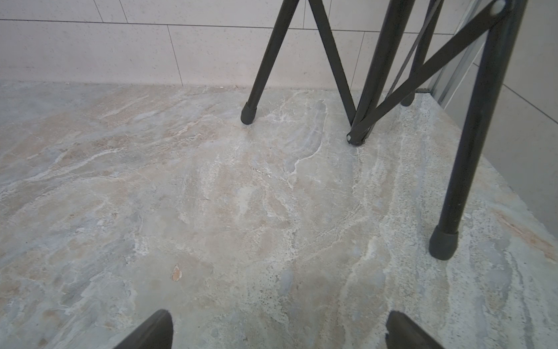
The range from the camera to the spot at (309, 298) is 16 cm.
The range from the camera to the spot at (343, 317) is 16 cm.
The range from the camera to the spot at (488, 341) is 15 cm.
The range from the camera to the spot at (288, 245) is 19 cm.
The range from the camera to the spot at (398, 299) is 17 cm.
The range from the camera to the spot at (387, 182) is 25 cm.
